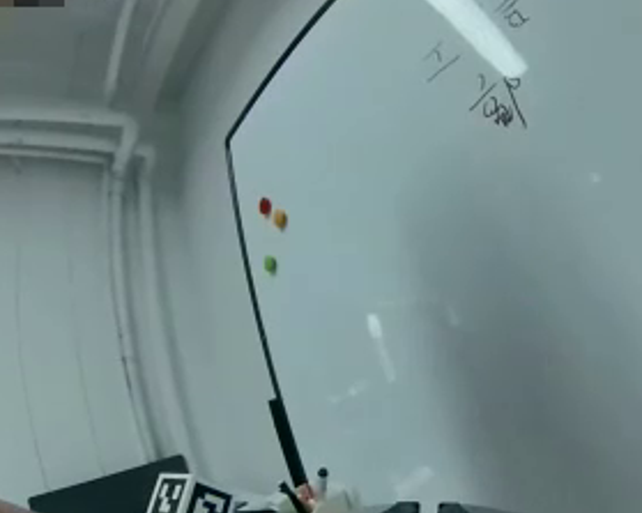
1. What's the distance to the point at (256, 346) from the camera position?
145.7 cm
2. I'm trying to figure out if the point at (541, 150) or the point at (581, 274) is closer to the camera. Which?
The point at (581, 274)
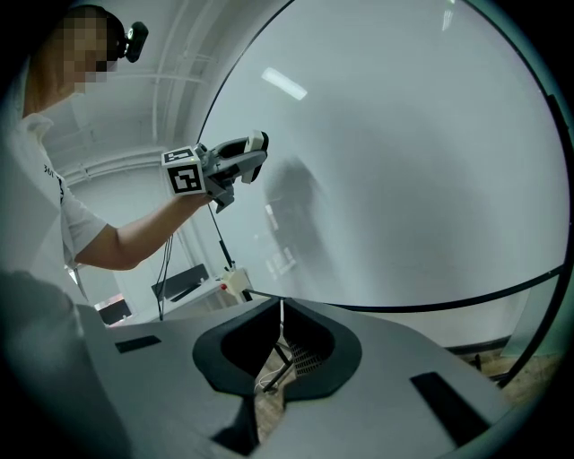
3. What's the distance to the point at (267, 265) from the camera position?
49.0 cm
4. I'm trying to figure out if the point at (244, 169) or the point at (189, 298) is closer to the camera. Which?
The point at (244, 169)
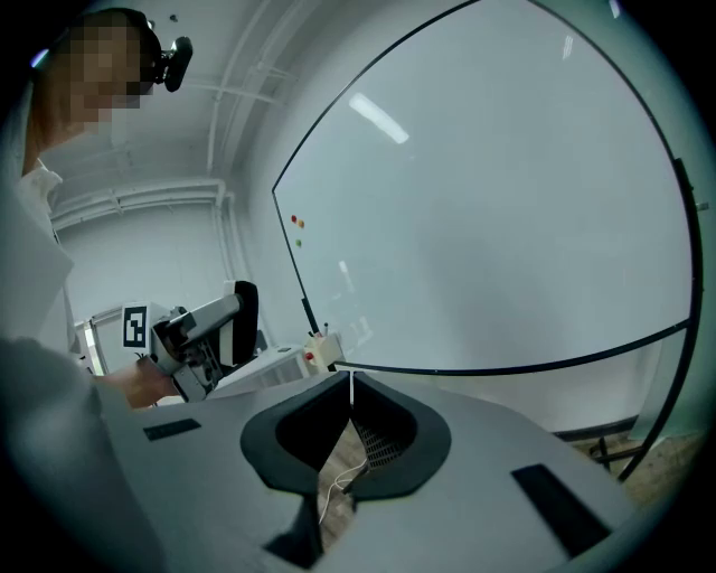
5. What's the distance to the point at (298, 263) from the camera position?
71.5 cm
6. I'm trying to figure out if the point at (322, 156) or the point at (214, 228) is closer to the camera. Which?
The point at (322, 156)
